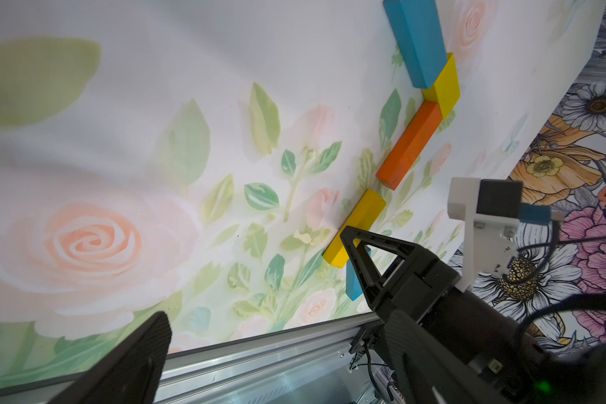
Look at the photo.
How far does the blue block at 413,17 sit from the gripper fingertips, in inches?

8.2

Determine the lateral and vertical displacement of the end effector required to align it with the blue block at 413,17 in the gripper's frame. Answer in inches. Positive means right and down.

3.8, -4.8

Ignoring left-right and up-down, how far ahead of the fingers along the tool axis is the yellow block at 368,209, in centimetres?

14.7

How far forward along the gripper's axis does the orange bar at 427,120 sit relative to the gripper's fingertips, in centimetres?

17.5

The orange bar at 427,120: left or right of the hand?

right

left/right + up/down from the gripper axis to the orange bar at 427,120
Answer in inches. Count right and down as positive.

5.8, -1.9

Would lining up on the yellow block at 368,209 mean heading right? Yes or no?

Yes.

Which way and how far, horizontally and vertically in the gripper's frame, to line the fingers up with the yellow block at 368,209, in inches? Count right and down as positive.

3.6, 1.3

